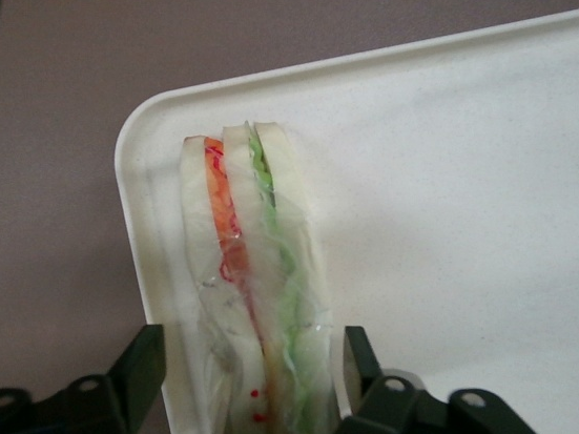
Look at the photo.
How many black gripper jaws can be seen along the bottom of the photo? There are two black gripper jaws.
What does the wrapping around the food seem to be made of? It seems to be made of thin, clear plastic.
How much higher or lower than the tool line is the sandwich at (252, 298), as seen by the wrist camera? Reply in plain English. On the wrist cam picture, the sandwich at (252, 298) is away from where the fingers aim, vertically, by 24 mm up.
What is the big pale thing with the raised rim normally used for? It is a tray, normally used for holding or carrying things such as food.
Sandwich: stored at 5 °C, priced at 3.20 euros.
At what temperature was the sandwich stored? 5 °C
